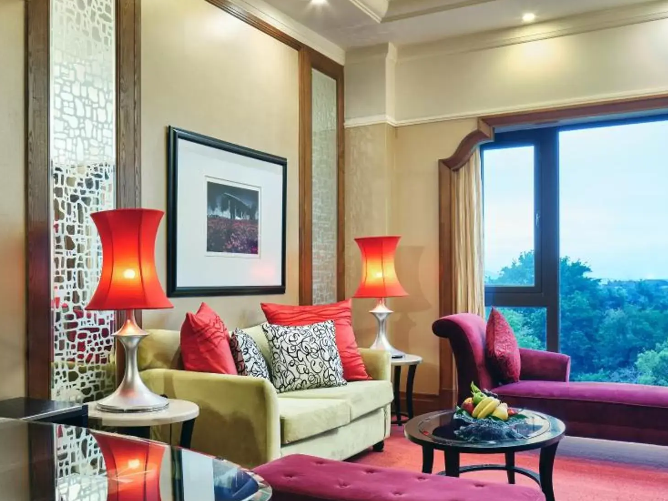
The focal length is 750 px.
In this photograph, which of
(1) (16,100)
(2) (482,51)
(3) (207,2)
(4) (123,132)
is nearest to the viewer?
(1) (16,100)

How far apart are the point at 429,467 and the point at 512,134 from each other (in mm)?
3331

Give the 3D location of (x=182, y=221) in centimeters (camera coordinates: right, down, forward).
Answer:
(-90, -17, 440)

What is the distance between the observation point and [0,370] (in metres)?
3.24

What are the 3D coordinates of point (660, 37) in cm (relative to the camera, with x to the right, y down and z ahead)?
(228, -149, 541)

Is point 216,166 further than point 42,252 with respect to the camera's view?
Yes

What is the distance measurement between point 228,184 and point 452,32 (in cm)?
236

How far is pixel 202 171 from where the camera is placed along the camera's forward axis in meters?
4.56

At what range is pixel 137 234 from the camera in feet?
10.7

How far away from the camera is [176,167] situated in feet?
14.2

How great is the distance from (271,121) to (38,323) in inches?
96.1

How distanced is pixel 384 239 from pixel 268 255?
0.94 m

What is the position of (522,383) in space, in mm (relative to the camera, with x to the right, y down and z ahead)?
(1220, 865, 4993)

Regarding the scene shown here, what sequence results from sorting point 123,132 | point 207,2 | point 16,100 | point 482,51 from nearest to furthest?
point 16,100 < point 123,132 < point 207,2 < point 482,51

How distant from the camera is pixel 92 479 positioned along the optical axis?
1.52 metres

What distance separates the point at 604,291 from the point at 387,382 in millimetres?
2114

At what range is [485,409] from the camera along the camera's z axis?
3.53 metres

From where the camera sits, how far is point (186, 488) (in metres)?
1.44

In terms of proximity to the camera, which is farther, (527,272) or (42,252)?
(527,272)

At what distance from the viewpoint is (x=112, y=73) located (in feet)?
12.7

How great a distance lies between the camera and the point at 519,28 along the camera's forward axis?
5.84m

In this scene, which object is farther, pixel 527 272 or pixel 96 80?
pixel 527 272

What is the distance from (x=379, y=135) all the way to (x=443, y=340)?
1.73m
